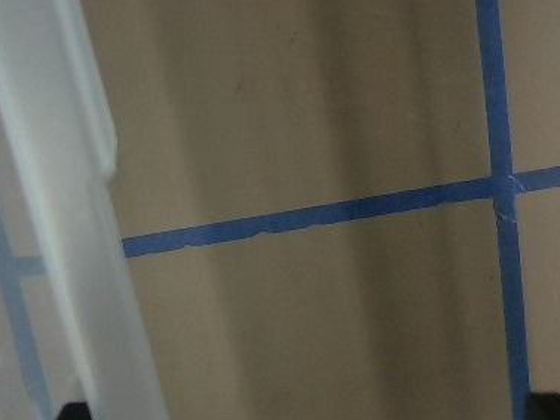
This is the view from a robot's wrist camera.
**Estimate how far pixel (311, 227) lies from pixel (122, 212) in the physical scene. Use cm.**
8.8 cm

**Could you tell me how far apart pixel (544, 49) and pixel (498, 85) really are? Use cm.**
2.5 cm

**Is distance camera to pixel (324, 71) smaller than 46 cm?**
Yes

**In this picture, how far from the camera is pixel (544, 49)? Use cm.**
30.7 cm

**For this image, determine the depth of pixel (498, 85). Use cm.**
31.1 cm

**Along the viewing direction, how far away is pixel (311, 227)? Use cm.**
32.7 cm

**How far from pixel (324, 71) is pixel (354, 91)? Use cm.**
1.6 cm

